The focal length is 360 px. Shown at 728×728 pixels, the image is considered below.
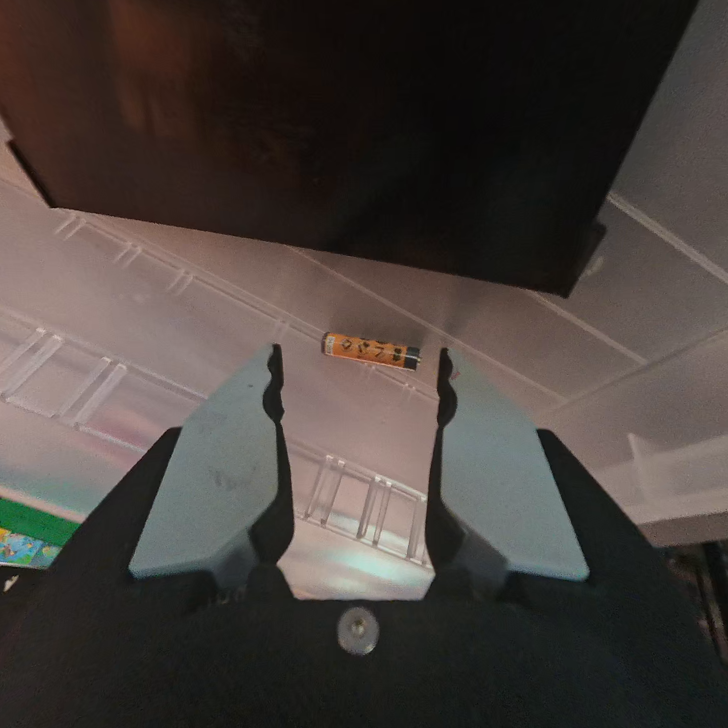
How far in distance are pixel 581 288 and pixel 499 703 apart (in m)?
0.116

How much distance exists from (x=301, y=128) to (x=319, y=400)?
0.103 m

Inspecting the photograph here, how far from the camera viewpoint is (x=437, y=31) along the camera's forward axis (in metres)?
0.078

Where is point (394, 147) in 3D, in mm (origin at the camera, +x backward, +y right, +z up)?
(-96, 8, 56)

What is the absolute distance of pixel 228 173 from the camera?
0.377ft

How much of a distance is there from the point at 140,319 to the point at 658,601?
17.3 centimetres

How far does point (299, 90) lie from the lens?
0.303 ft

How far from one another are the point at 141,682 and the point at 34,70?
155 mm

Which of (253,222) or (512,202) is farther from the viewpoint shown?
(253,222)

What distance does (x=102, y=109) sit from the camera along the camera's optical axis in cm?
11.0

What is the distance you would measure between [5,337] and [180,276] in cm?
6.4

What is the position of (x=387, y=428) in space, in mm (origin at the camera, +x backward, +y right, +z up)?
(-169, 11, -31)

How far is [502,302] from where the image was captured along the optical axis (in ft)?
0.431

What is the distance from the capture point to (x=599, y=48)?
7.3cm

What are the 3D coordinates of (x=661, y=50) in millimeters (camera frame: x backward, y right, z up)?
(-71, 56, 59)

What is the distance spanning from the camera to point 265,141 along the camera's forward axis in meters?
0.104

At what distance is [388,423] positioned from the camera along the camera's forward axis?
0.170 metres

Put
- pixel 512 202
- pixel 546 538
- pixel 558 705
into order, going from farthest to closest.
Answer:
1. pixel 512 202
2. pixel 546 538
3. pixel 558 705

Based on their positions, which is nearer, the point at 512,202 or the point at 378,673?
the point at 378,673

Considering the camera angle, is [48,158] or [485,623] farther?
[48,158]

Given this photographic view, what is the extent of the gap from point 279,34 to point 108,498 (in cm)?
10.9

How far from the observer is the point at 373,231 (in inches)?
4.56

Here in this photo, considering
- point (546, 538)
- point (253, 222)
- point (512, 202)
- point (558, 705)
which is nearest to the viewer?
point (558, 705)
